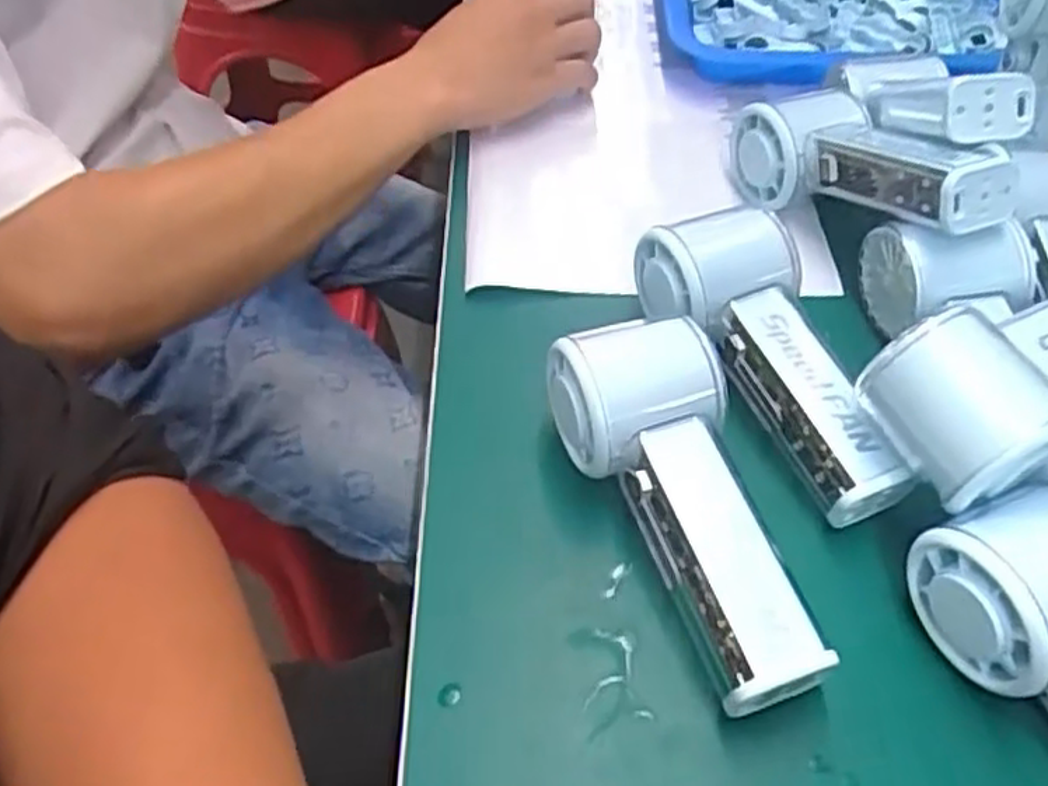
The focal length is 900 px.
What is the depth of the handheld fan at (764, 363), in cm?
38.6
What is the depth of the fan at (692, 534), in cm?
34.3
